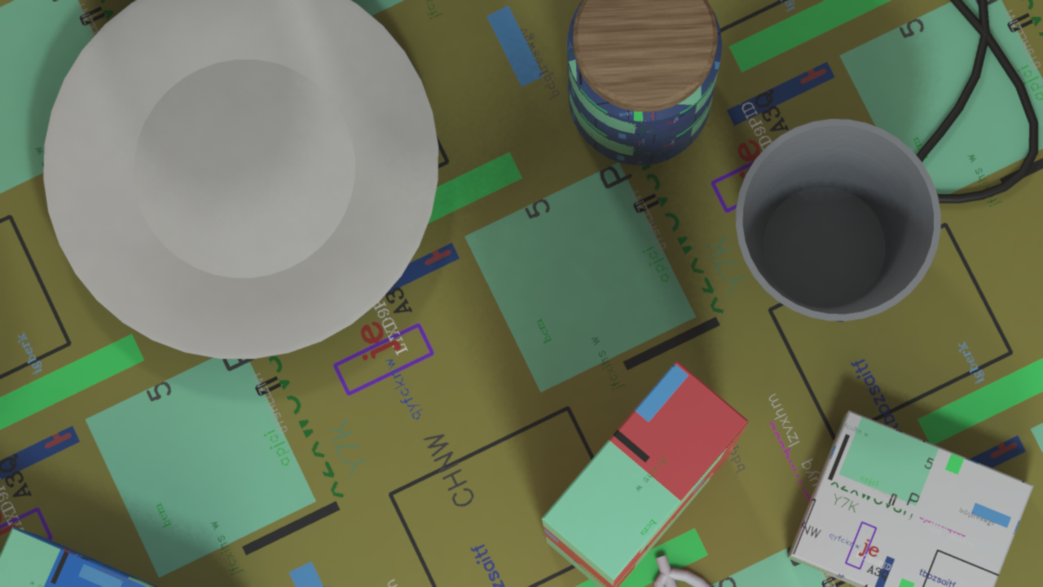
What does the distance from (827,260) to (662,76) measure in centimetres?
16.2

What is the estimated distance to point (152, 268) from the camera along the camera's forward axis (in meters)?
1.401

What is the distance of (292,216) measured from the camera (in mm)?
1409

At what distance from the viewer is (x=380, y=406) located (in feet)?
4.592

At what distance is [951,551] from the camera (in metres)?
1.358

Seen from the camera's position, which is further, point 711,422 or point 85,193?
point 85,193

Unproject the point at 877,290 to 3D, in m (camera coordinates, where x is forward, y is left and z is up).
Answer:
(1.373, -0.162, 0.001)

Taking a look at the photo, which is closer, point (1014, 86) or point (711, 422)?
point (711, 422)

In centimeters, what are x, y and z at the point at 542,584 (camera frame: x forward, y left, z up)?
(138.7, -1.0, -13.3)

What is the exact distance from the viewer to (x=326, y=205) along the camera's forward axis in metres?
1.409

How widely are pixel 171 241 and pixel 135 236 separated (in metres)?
0.017

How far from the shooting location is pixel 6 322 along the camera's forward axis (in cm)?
140.9

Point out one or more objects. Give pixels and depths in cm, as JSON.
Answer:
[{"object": "jar", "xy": [642, 76], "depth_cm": 128.3}, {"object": "plate", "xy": [240, 170], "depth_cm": 141.2}]

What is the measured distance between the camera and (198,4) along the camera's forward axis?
1.412 metres

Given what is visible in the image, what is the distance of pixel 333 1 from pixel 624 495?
31.9cm

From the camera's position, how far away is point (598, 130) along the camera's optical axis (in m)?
1.354

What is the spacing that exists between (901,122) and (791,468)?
170 mm
